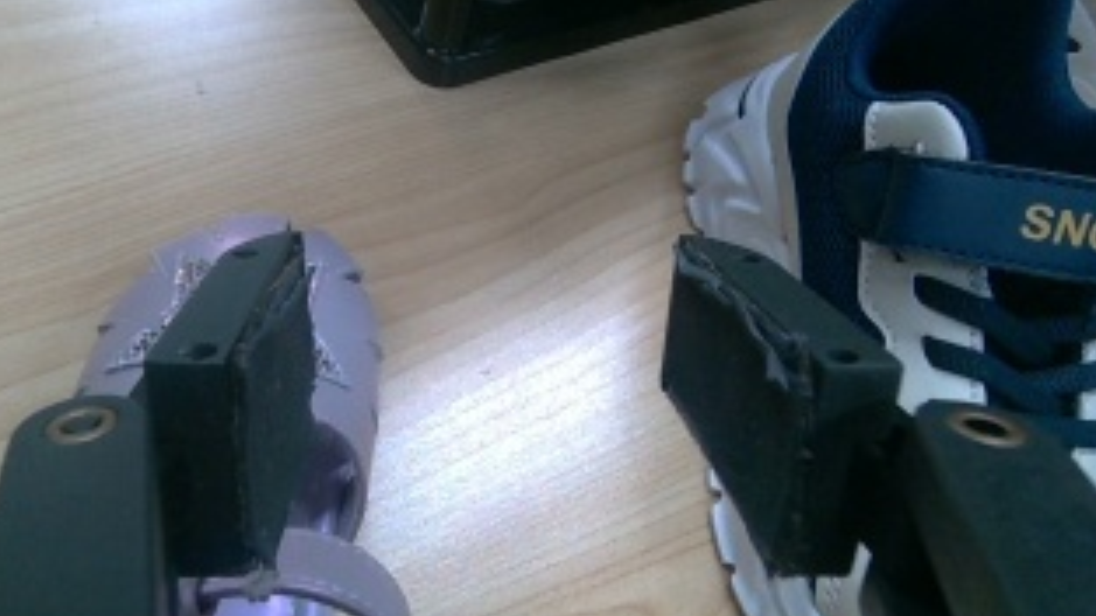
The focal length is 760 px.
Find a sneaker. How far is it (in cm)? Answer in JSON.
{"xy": [901, 159], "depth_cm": 16.1}
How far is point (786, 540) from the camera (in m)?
0.080
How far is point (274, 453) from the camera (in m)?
0.089
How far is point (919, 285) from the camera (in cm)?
16.8
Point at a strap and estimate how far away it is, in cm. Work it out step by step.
Pixel: (1066, 225)
Opposite edges: (997, 265), (1011, 168)
Span in the image = √((1011 - 997)² + (265 - 168)²) = 98 px
True span ≈ 2.0 cm
Distance from the camera = focal length × true span / span in the image = 760 × 2.0 / 98 = 15.5 cm
